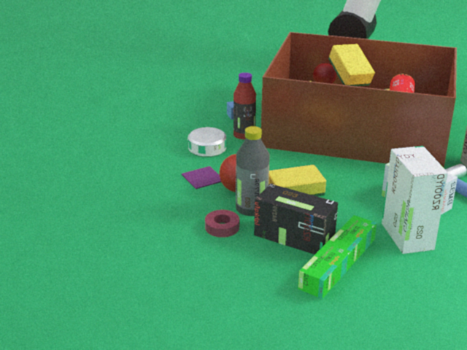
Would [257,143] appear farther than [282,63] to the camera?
No

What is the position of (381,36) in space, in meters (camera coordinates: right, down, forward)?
(0.464, -0.434, 2.307)

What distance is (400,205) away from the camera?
1.305m

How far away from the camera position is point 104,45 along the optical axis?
2219 mm

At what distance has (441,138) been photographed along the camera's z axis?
5.047 feet

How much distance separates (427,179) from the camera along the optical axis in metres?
1.244

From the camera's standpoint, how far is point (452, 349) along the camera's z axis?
1108 millimetres

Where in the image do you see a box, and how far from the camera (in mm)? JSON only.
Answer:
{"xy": [414, 199], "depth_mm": 1260}

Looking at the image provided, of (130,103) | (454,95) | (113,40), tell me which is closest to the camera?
(454,95)

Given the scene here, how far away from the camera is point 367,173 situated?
1.562 meters

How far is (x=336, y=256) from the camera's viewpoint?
48.99 inches

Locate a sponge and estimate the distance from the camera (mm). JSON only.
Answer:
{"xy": [300, 179], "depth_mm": 1469}

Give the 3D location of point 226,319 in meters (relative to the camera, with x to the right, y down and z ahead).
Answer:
(-0.011, 0.227, 1.164)

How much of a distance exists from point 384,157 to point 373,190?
12.2 centimetres

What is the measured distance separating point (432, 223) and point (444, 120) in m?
0.310

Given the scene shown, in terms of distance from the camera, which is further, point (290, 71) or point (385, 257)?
point (290, 71)

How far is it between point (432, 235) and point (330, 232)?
0.180 m

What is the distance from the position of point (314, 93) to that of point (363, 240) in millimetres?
395

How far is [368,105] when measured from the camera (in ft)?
5.069
